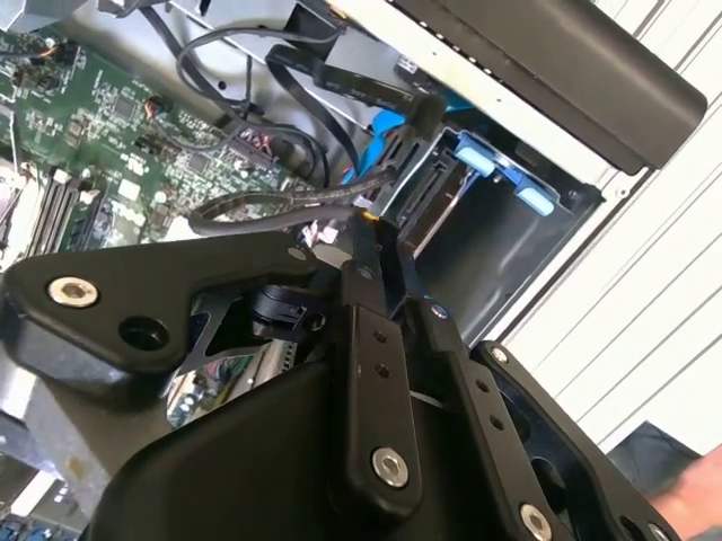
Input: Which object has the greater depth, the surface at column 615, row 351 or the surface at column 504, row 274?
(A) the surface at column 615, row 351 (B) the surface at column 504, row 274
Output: (A)
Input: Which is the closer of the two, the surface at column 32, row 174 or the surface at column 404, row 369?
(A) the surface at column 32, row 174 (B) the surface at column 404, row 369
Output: (B)
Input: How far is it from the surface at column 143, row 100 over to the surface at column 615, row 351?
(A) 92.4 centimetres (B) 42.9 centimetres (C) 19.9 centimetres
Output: (B)
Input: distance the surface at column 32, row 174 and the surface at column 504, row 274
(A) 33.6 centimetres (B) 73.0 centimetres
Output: (A)
